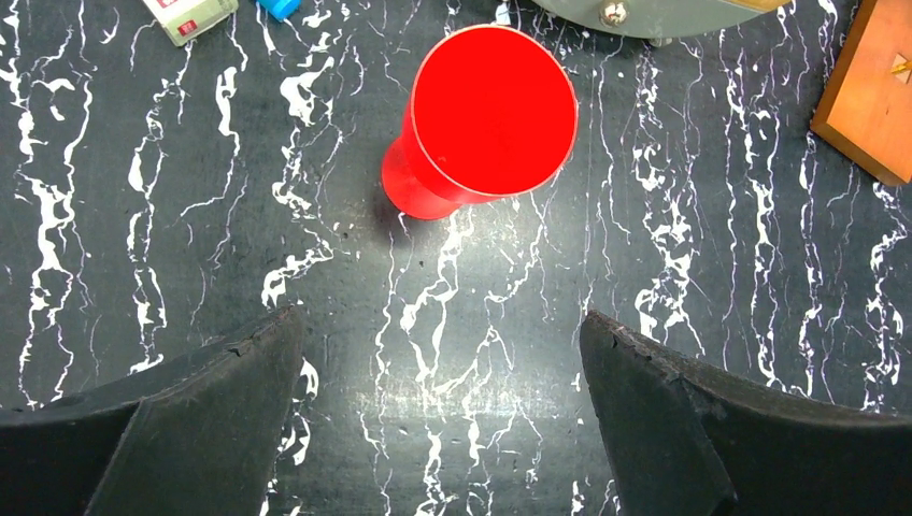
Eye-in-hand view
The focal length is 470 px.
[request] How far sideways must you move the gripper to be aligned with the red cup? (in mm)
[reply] Right 20 mm
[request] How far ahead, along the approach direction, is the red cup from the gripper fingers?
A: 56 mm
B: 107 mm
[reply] B
